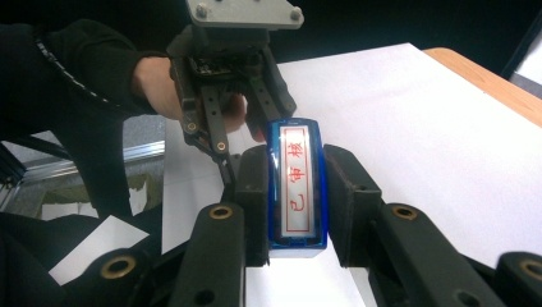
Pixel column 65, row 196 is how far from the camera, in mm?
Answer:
Approximately 1129 millimeters.
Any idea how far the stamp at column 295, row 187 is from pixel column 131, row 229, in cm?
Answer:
About 30.4 centimeters, straight-line.
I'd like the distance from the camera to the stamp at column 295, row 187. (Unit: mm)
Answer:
Roughly 88 millimeters.
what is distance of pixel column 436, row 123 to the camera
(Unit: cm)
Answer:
It's roughly 39.0 centimeters from the lens.
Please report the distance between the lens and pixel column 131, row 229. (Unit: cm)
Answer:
Depth: 32.6 centimeters.
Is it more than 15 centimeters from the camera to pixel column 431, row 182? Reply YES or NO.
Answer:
YES.
